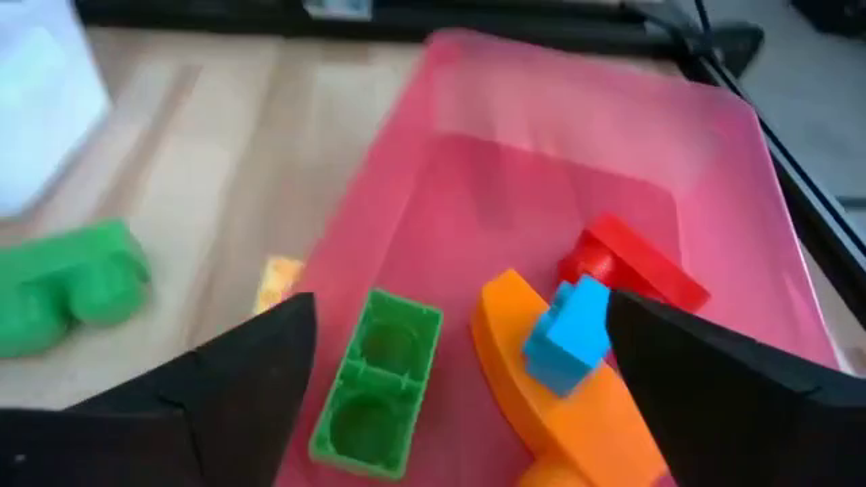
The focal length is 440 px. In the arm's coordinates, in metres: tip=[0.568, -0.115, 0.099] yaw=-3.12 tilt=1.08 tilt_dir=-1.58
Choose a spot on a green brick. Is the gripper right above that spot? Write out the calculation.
Green brick: at (376, 390)
Going straight down, the gripper lands at: (443, 440)
Offset right in the picture ~ -0.026 m
Offset up in the picture ~ 0.005 m
Picture right, in the arm's axes = (cos(yaw), sin(yaw)) = (cos(-3.12), sin(-3.12)) = (-1.000, -0.022)
Picture up, in the arm's axes = (-sin(yaw), cos(yaw)) = (0.022, -1.000)
Move = offset right * picture right + offset up * picture up = -0.026 * (-1.000, -0.022) + 0.005 * (0.022, -1.000) = (0.026, -0.004) m
Goal = tip + move = (0.568, -0.115) + (0.026, -0.004) = (0.594, -0.119) m
Distance to move = sqrt(0.026**2 + (-0.004)**2) = 0.026 m
Lined up (within 0.02 m)? 0.026 >= 0.02, so no
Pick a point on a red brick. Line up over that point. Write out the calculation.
Red brick: at (629, 264)
Going straight down, the gripper lands at: (443, 440)
Offset right in the picture ~ 0.088 m
Offset up in the picture ~ 0.070 m
Picture right, in the arm's axes = (cos(yaw), sin(yaw)) = (cos(-3.12), sin(-3.12)) = (-1.000, -0.022)
Picture up, in the arm's axes = (-sin(yaw), cos(yaw)) = (0.022, -1.000)
Move = offset right * picture right + offset up * picture up = 0.088 * (-1.000, -0.022) + 0.070 * (0.022, -1.000) = (-0.086, -0.072) m
Goal = tip + move = (0.568, -0.115) + (-0.086, -0.072) = (0.482, -0.187) m
Distance to move = sqrt((-0.086)**2 + (-0.072)**2) = 0.112 m
Already lined up (within 0.02 m)? 0.112 >= 0.02, so no
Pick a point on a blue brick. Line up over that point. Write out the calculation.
Blue brick: at (568, 325)
Going straight down, the gripper lands at: (443, 440)
Offset right in the picture ~ 0.038 m
Offset up in the picture ~ 0.019 m
Picture right, in the arm's axes = (cos(yaw), sin(yaw)) = (cos(-3.12), sin(-3.12)) = (-1.000, -0.022)
Picture up, in the arm's axes = (-sin(yaw), cos(yaw)) = (0.022, -1.000)
Move = offset right * picture right + offset up * picture up = 0.038 * (-1.000, -0.022) + 0.019 * (0.022, -1.000) = (-0.038, -0.020) m
Goal = tip + move = (0.568, -0.115) + (-0.038, -0.020) = (0.530, -0.135) m
Distance to move = sqrt((-0.038)**2 + (-0.020)**2) = 0.043 m
Already lined up (within 0.02 m)? 0.043 >= 0.02, so no
